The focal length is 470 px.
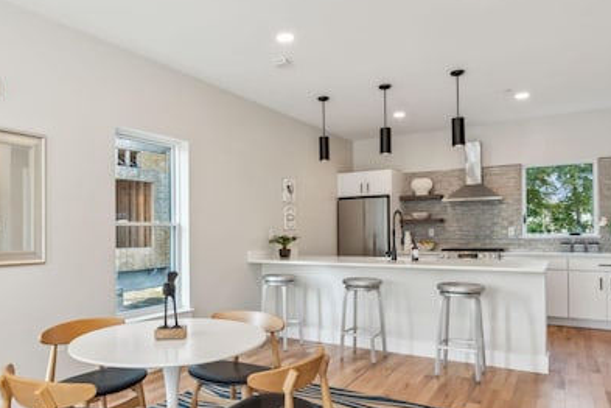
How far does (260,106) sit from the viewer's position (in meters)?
5.52

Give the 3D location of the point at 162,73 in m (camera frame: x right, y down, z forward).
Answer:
(-1.29, -1.15, 4.16)

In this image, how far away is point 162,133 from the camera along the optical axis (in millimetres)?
4132

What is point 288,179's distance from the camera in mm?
5983

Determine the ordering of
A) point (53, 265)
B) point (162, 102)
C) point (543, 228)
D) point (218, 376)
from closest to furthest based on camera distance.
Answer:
point (218, 376) → point (53, 265) → point (162, 102) → point (543, 228)

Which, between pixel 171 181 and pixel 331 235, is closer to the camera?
pixel 171 181

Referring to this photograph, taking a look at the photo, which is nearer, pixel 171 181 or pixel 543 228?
pixel 171 181

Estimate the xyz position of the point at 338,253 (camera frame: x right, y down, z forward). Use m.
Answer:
(0.48, 0.77, 7.24)

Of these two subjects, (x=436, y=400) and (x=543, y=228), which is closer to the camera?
(x=436, y=400)

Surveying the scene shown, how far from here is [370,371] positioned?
4.04m

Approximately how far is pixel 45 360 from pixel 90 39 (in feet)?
7.80

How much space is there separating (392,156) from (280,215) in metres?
2.58

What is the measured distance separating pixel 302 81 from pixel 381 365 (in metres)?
2.82

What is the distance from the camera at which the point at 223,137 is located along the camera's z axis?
4.90 metres

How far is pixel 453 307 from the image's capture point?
4488 mm

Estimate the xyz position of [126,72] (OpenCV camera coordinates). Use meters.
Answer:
(-1.48, -1.07, 3.80)

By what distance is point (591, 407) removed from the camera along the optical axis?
3293mm

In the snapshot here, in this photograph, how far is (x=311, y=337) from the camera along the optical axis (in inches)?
203

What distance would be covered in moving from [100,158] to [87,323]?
4.84ft

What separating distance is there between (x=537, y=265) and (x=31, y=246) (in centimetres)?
403

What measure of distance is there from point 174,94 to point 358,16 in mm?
1831

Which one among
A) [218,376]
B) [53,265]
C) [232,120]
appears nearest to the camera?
[218,376]

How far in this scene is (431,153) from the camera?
725 centimetres
